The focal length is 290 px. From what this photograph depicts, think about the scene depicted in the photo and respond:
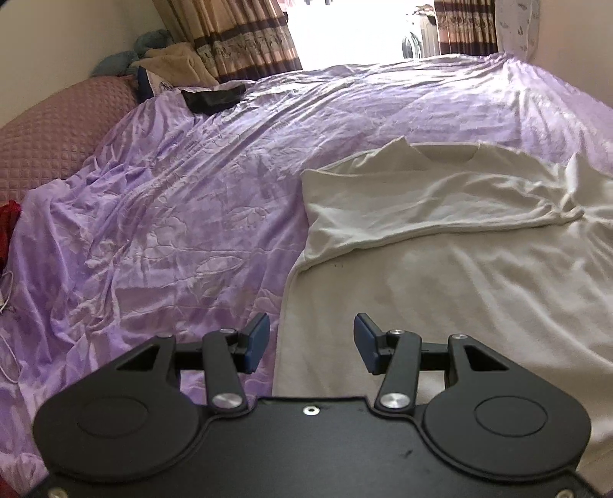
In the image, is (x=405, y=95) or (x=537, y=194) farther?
(x=405, y=95)

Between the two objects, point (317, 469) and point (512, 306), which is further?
point (512, 306)

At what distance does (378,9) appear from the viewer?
72.20 inches

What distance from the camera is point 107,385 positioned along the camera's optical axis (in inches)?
2.17

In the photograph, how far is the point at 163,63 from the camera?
4.083 ft

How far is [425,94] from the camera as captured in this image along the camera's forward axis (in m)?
0.730

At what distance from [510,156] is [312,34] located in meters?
2.397

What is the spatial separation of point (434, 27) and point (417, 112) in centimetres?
177.5

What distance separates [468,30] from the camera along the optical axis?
1.291 m

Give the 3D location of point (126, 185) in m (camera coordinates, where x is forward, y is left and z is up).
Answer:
(0.674, 0.533, 0.184)

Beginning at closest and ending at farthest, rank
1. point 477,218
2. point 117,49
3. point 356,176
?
point 477,218 < point 356,176 < point 117,49

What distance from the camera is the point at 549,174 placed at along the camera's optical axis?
14.18 inches

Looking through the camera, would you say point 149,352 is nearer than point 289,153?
Yes

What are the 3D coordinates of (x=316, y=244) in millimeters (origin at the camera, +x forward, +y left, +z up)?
(383, -4, 8)

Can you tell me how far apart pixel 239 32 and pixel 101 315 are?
1.718 metres

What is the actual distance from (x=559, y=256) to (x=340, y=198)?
0.340m

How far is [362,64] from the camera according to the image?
1.151m

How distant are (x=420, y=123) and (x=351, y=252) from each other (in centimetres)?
41.5

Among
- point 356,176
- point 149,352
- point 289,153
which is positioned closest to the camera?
point 149,352

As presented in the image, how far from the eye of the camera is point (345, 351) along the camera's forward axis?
0.276 metres

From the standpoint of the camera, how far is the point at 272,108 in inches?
35.49

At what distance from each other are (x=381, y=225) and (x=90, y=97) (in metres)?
1.472

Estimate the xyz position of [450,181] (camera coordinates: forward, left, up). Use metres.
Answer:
(0.402, -0.213, 0.107)
